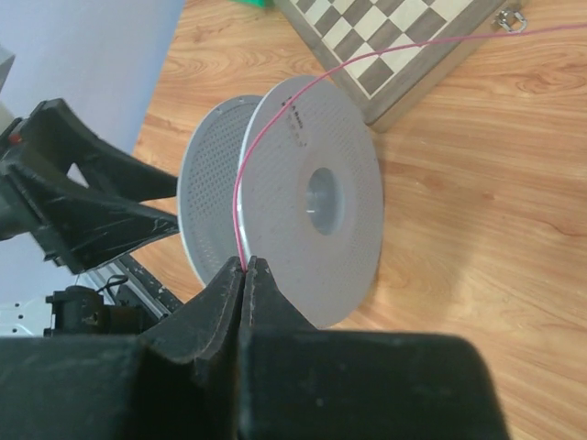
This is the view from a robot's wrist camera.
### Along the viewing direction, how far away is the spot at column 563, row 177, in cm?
31.1 cm.

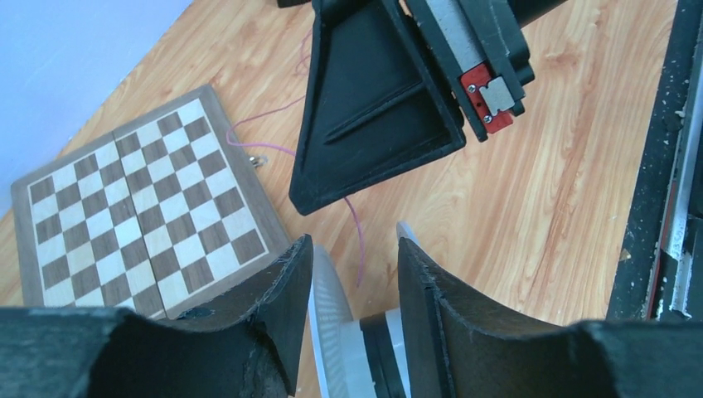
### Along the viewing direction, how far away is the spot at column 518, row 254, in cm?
37.0 cm.

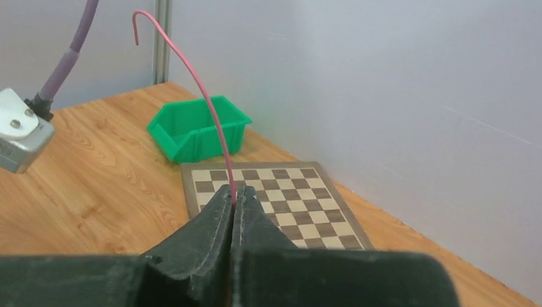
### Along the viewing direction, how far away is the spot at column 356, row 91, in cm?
66.0 cm.

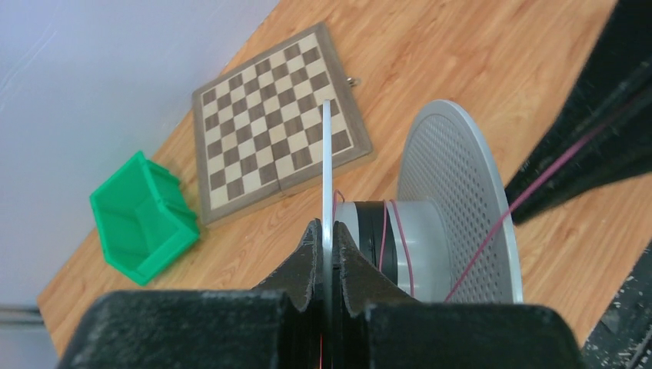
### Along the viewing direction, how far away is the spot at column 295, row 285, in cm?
7.9 cm.

